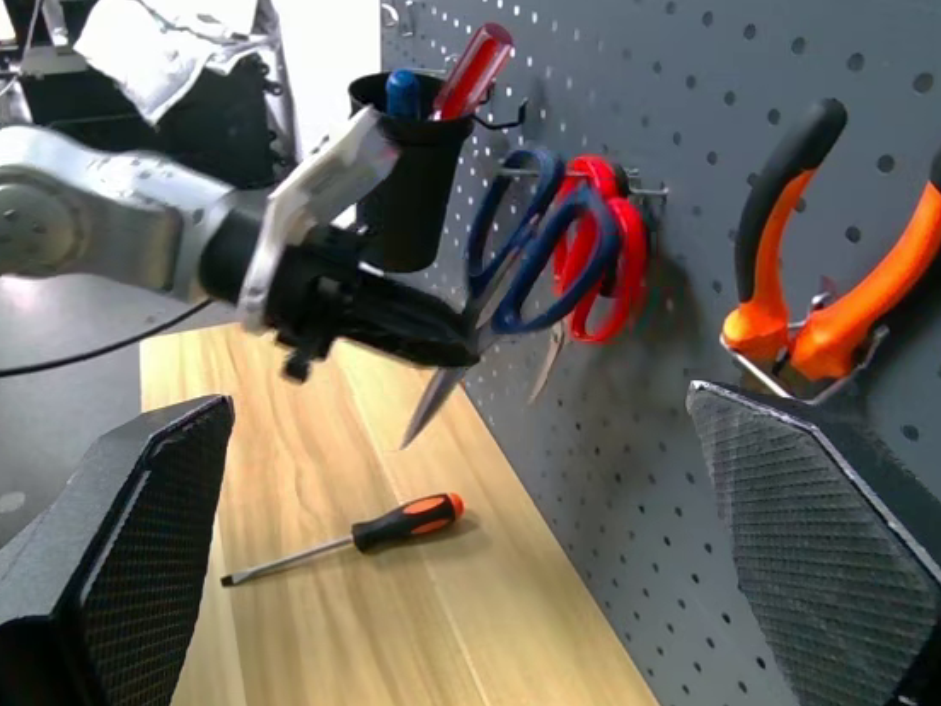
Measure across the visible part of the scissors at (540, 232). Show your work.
Actual size ≈ 8.9 cm
Edge pixels: (464, 313), (585, 186)
Apparent size = √((585 − 464)² + (313 − 186)²) = 175 px
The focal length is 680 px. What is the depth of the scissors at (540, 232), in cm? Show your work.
Depth = focal length × actual size / apparent size = 680 × 8.9 / 175 = 34.6 cm
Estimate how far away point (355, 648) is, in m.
0.43
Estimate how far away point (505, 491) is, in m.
0.53
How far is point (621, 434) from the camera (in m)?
0.38
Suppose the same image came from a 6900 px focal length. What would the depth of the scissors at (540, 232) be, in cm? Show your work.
Depth = focal length × actual size / apparent size = 6900 × 8.9 / 175 = 350.9 cm
